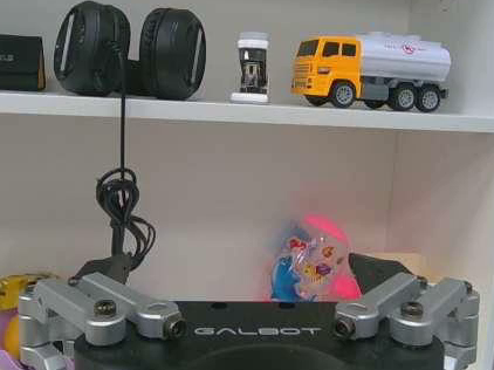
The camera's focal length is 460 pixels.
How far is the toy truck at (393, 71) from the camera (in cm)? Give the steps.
Actual span ~ 20.3 cm
Edges: (293, 67), (448, 74)
Apparent span = sqrt((448 - 293)**2 + (74 - 67)**2) = 155 px
Depth = focal length * actual span / apparent span = 460 * 20.3 / 155 = 60.2 cm
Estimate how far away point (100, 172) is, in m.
0.681
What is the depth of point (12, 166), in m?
0.654
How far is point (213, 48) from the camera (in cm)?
69.2
